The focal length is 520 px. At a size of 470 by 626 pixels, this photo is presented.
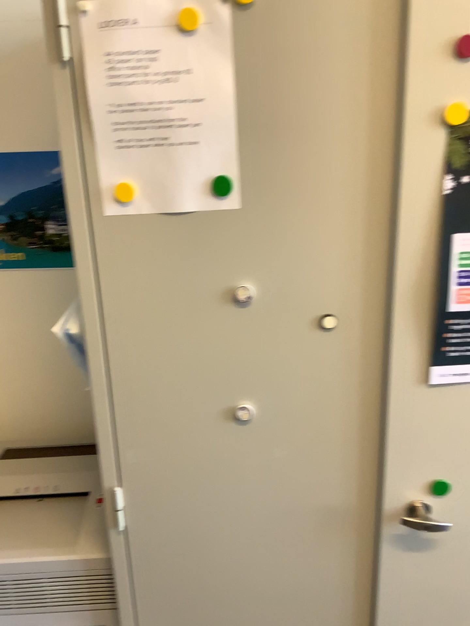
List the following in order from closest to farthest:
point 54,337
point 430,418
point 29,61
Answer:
point 430,418
point 29,61
point 54,337

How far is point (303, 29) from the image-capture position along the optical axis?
2.38 ft

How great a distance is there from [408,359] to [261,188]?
0.36 m

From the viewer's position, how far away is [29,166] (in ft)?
4.19

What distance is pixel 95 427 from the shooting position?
3.05 feet

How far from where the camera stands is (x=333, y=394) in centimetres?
89

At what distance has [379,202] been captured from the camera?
2.57 feet

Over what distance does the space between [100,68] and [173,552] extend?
0.85m

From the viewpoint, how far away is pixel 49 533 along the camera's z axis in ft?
3.59

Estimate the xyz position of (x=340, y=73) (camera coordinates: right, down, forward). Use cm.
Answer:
(15, -33, 74)

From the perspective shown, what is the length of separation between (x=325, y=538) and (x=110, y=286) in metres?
0.61

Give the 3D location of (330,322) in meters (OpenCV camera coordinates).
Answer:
(0.16, 0.03, 0.85)

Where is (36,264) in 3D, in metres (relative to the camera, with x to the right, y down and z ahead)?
(-0.51, -0.11, 1.35)

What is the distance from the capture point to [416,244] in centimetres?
78

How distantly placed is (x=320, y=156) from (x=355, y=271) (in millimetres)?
184

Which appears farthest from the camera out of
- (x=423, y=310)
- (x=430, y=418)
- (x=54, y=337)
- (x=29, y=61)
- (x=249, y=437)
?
(x=54, y=337)

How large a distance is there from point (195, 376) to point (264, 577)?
1.43ft

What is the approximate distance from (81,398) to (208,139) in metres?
0.94

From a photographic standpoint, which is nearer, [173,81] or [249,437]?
[173,81]

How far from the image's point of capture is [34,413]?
1479 mm

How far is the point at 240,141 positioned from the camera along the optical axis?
78cm

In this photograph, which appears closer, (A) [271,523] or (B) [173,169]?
(B) [173,169]

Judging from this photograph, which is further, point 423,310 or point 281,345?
point 281,345
